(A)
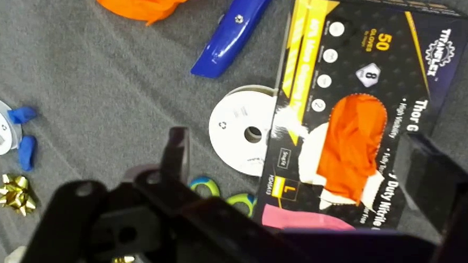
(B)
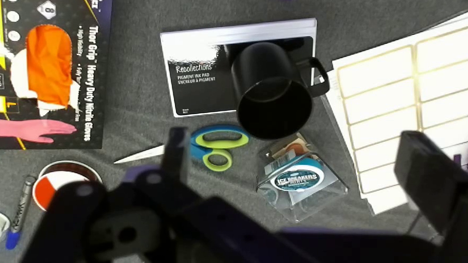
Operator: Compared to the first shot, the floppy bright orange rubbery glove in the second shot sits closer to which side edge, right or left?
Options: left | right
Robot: left
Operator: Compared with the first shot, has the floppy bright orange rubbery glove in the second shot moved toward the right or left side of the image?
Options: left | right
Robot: left
